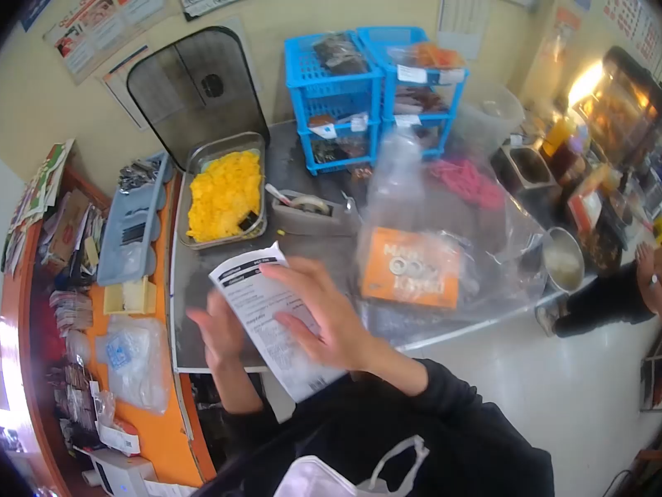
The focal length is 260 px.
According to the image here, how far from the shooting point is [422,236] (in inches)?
23.29

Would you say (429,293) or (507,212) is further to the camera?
(429,293)

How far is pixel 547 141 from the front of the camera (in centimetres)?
67.7

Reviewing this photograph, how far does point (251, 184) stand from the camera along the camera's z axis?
683 mm

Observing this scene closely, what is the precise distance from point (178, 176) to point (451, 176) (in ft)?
3.21

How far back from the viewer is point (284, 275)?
0.785ft

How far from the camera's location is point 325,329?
239 millimetres

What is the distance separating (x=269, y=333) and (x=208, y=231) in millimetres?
485

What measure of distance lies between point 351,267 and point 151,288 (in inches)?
23.04

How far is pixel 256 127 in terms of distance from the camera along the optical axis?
0.89m

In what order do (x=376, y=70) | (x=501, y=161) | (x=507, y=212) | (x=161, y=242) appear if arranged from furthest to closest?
(x=161, y=242), (x=501, y=161), (x=376, y=70), (x=507, y=212)

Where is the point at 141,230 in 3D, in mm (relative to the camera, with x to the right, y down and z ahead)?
(-611, -56, 654)

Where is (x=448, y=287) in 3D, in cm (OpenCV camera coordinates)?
(26.8, 8.9, 53.6)

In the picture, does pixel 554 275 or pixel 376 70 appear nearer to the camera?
pixel 376 70

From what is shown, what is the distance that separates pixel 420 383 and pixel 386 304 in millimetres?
296

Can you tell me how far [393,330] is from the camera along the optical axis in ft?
1.88

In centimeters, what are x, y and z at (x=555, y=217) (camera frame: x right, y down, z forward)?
(78.3, -10.7, 63.1)

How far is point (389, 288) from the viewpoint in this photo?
554 mm

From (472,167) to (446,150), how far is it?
9.7cm

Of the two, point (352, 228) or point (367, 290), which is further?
point (352, 228)

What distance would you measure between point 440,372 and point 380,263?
308mm

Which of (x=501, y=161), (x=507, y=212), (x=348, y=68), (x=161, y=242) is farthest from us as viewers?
(x=161, y=242)

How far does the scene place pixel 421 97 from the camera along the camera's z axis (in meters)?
0.58
